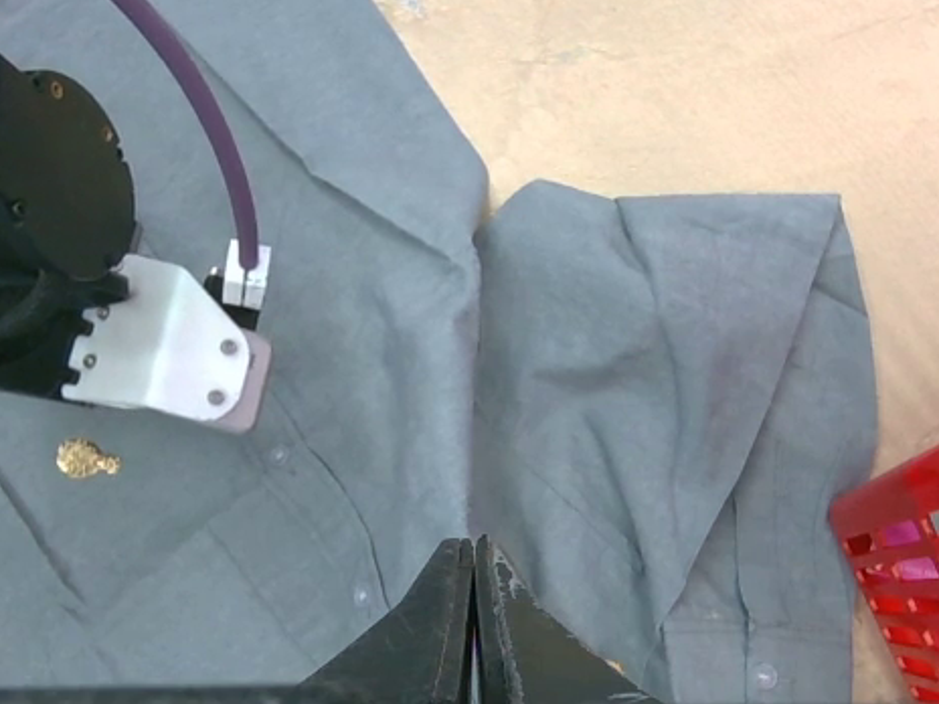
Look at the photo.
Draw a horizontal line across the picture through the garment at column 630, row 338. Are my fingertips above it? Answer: no
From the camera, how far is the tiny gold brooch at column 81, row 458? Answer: ~41.6 centimeters
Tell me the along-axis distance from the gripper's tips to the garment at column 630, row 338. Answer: ~20.5 centimeters
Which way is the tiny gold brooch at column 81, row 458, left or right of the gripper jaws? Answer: left
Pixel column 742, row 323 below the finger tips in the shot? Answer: no
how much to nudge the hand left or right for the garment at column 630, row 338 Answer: right 7.1 centimeters
